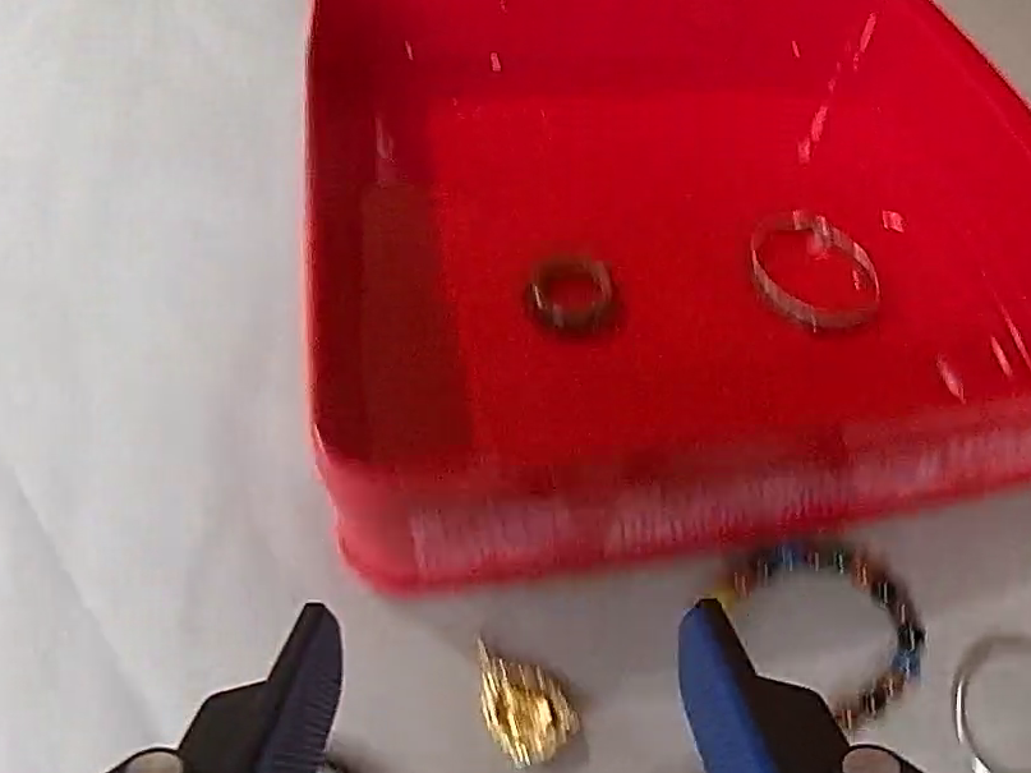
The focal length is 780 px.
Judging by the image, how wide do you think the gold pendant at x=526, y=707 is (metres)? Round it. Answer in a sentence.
I'd estimate 0.02 m.

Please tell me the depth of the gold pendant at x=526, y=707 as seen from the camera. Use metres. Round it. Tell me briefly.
About 0.18 m from the camera.

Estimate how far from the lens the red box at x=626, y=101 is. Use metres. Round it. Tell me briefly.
Around 0.30 m.

